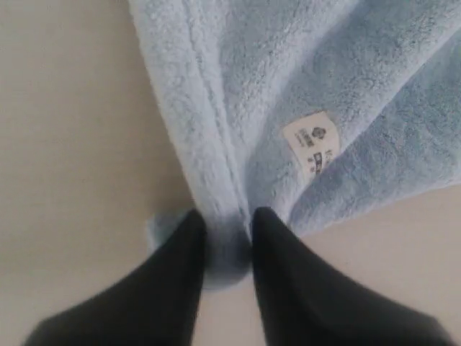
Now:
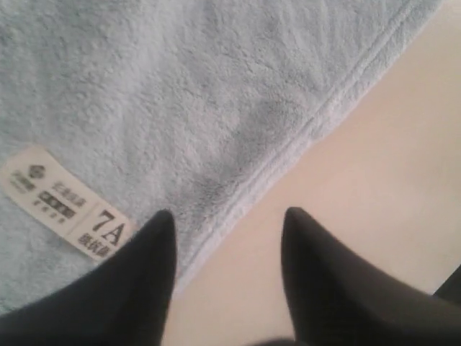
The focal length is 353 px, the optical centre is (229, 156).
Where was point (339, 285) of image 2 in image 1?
on the gripper
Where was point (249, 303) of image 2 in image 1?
[435, 266]
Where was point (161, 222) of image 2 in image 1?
on the gripper
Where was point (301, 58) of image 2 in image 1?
out of view
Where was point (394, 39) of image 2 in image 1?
out of view
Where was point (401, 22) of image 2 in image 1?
out of view
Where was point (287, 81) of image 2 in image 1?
out of view
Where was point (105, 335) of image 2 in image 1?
on the gripper
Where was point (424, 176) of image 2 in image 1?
out of view
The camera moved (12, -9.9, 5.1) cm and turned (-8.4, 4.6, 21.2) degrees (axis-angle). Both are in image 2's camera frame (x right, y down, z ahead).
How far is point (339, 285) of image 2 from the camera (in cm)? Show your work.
Match in image 1: it moves with the camera, so can't triangulate
Depth by eye ≈ 7.1 cm
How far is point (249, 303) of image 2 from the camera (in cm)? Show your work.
Match in image 1: (435, 266)
Lens distortion: small
Without the rotation = (435, 266) rotated by (8.4, -4.6, -21.2) degrees = (411, 138)
Disparity in y = 138 - 303 = -165 px
Pixels from centre = 138 - 156 = -18 px
Depth = (focal length · move down - pixels from centre · move ahead) / disparity = (353 · (-9.9) - (-18) · 5.1) / (-165) = (-3494.7 - (-91.8)) / (-165) = -3402.9 / (-165) = 20.6 cm
